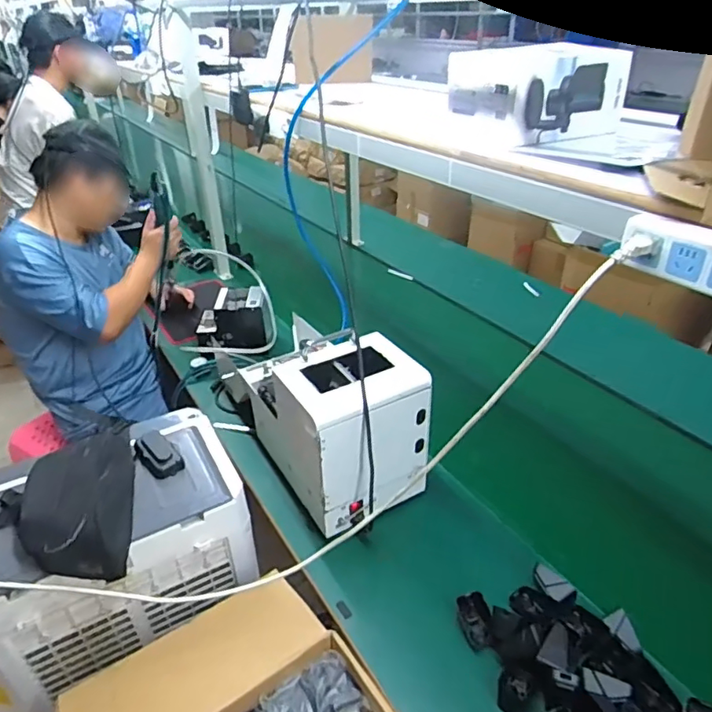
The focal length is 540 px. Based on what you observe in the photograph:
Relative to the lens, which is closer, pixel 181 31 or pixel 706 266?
pixel 706 266

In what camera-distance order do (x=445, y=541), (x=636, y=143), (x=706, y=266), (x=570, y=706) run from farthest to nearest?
(x=445, y=541) → (x=636, y=143) → (x=570, y=706) → (x=706, y=266)

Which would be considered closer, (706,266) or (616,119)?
(706,266)

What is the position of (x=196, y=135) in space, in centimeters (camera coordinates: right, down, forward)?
(-54.5, -75.5, 186.1)

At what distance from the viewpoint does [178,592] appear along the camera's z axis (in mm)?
992

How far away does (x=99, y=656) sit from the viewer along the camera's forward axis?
95.4cm

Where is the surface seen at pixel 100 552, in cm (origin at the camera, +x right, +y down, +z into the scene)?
(-38.5, 29.5, 81.9)

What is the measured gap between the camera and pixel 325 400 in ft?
2.943

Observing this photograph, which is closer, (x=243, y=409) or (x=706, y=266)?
(x=706, y=266)

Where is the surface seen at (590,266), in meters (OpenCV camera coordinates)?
(1.155, -0.439, 2.676)

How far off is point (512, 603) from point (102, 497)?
71.4 centimetres

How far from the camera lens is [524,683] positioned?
80.4 centimetres

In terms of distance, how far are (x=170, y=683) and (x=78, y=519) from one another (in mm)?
273

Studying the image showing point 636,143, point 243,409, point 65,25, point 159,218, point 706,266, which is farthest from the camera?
point 65,25

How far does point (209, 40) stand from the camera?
170.2 cm

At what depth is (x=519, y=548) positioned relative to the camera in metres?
0.970

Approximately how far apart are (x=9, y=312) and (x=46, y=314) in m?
0.180

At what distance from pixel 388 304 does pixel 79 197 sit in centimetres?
122.3

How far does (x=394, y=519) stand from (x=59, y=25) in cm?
246.5

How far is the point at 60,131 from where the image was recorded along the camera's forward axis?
1513 mm

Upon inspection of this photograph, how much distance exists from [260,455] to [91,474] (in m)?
0.445

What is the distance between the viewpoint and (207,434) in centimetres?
108.5

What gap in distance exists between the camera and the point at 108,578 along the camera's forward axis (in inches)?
32.99
